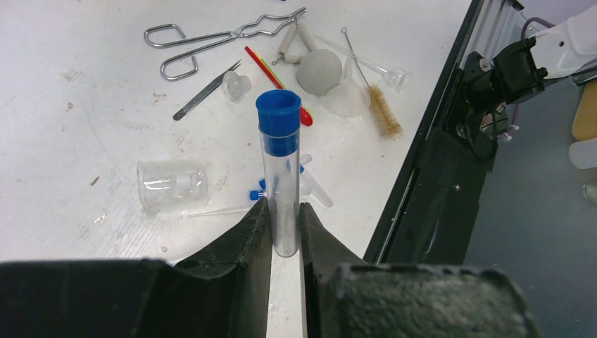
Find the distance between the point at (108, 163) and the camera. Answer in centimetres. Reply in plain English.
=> From where the picture was taken, the point at (108, 163) is about 35.2 cm away.
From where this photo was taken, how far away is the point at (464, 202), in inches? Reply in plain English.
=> From the lens, the point at (464, 202) is about 20.4 in away.
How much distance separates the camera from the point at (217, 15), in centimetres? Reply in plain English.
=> The point at (217, 15) is at a depth of 43.2 cm.
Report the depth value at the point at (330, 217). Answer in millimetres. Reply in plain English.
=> Looking through the camera, the point at (330, 217) is about 433 mm away.
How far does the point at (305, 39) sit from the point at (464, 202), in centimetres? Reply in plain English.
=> The Euclidean distance from the point at (464, 202) to the point at (305, 39) measures 37.8 cm.
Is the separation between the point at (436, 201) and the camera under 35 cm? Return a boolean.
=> False
